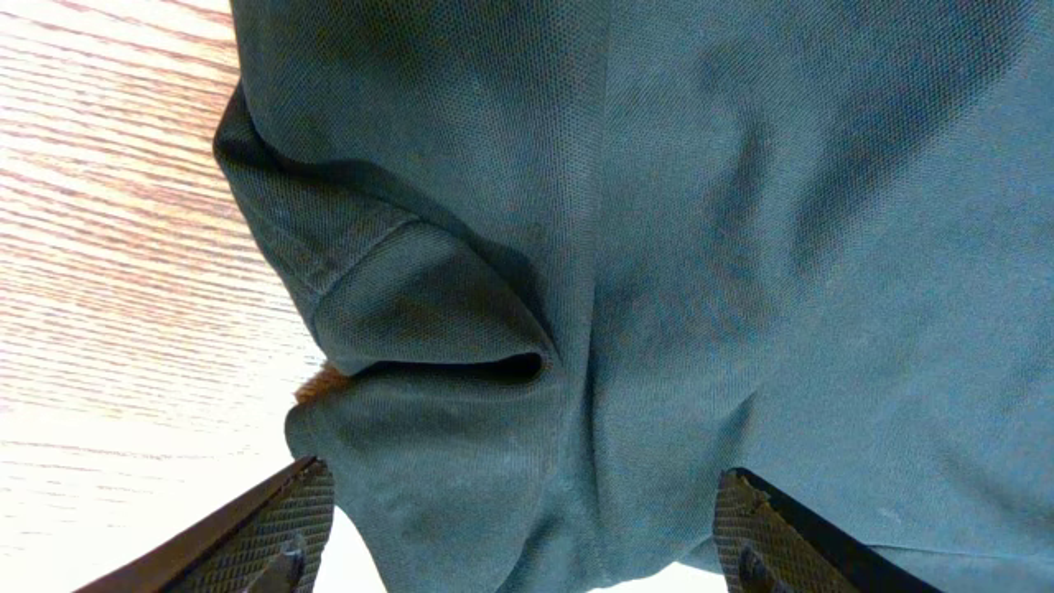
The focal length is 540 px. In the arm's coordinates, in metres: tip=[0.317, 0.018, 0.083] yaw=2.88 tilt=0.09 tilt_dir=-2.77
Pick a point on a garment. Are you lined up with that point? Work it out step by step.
Garment: at (652, 228)
Going straight down, the gripper lands at: (506, 303)
Gap right in the image ≈ 0.048 m
Gap up in the image ≈ 0.021 m
Image right, in the arm's axes = (cos(yaw), sin(yaw)) = (cos(2.88), sin(2.88)) = (-0.966, 0.259)
Image up, in the arm's axes = (-sin(yaw), cos(yaw)) = (-0.259, -0.966)
Move = gap right * image right + gap up * image up = 0.048 * (-0.966, 0.259) + 0.021 * (-0.259, -0.966) = (-0.052, -0.008) m
Goal = tip + move = (0.317, 0.018) + (-0.052, -0.008) = (0.265, 0.010) m
Length of the move = sqrt((-0.052)^2 + (-0.008)^2) = 0.053 m
Lined up (within 0.02 m)? 0.053 >= 0.02, so no
